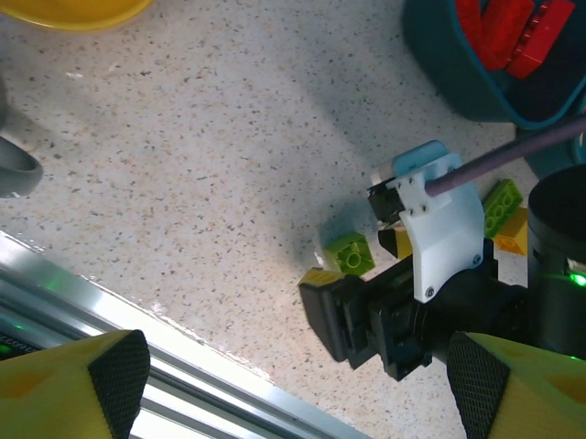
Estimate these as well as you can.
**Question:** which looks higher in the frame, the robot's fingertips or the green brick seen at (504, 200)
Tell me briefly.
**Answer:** In the frame, the green brick seen at (504, 200) appears higher than the robot's fingertips.

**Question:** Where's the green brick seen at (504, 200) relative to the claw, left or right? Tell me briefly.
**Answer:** Right, that's it.

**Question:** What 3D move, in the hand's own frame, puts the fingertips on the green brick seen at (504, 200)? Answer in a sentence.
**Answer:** The gripper should go 0.210 m to the right, 0.075 m down and 0.268 m forward.

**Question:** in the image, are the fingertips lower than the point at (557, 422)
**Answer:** No.

